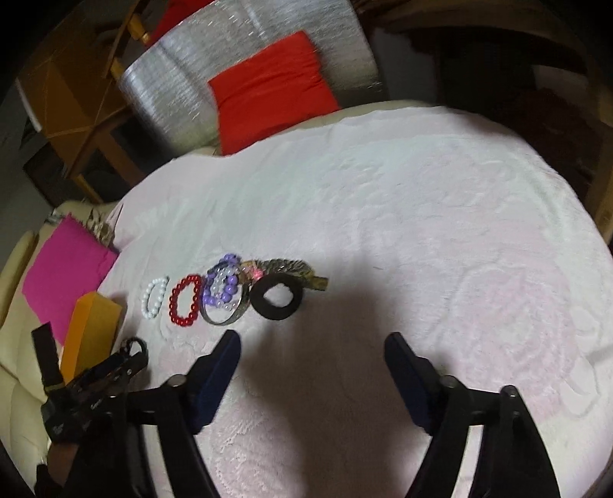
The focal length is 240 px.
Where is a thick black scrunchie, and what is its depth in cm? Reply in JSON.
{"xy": [271, 312], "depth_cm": 19.4}
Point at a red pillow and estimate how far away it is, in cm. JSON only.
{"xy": [277, 89], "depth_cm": 56.7}
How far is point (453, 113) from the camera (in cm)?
28.8
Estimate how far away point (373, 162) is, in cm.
26.6
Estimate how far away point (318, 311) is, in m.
0.18
